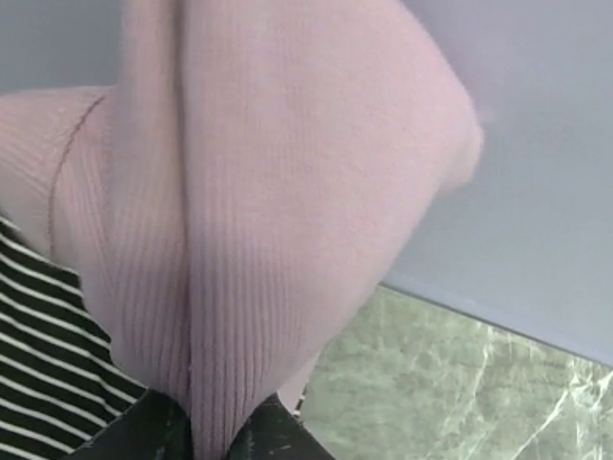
What's the range from the camera to the spot at pixel x=510, y=44?
A. 13.5 cm
B. 19.5 cm
C. 40.9 cm
D. 28.2 cm
Answer: B.
Now find how far the spot at pixel x=149, y=323 is from the spot at pixel x=243, y=254.
A. 4.5 cm
B. 2.2 cm
Answer: B.
Is the spot at pixel x=491, y=230 nearer than 78 cm to the camera or not?
A. Yes
B. No
Answer: A.
Between the spot at pixel x=510, y=44 and the spot at pixel x=491, y=230, what's the distance?
A. 13.5 cm
B. 7.0 cm
Answer: A.
How much more depth does the spot at pixel x=551, y=63 have than the spot at pixel x=243, y=254?
A. 8.6 cm
B. 13.9 cm
Answer: A.
The spot at pixel x=396, y=222 — depth?
A. 15.2 cm
B. 7.5 cm
C. 30.6 cm
D. 3.7 cm
Answer: A.
what's the real distance the spot at pixel x=308, y=252 to the spot at pixel x=396, y=222
A. 2.4 cm
B. 3.6 cm
C. 1.7 cm
Answer: B.
Quick one: depth of the spot at pixel x=149, y=323?
A. 11.1 cm
B. 5.3 cm
C. 2.6 cm
D. 23.1 cm
Answer: A.
